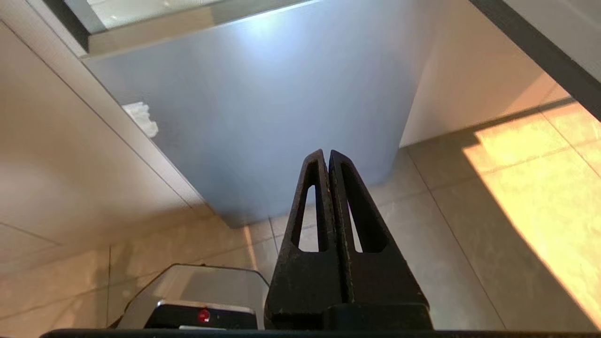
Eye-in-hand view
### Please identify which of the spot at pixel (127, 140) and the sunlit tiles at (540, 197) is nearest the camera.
Comparing the spot at pixel (127, 140) with the sunlit tiles at (540, 197), the nearer to the camera is the spot at pixel (127, 140).

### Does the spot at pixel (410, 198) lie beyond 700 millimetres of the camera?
yes

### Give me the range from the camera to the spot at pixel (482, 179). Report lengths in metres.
The range from the camera to the spot at pixel (482, 179) is 1.153 metres.

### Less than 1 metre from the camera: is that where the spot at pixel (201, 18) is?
yes

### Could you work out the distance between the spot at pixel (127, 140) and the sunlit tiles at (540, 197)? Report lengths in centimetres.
A string stretched from the spot at pixel (127, 140) to the sunlit tiles at (540, 197) would measure 135.6 centimetres.

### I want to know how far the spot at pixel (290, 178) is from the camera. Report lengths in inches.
Relative to the camera, the spot at pixel (290, 178) sits at a depth of 36.8 inches.

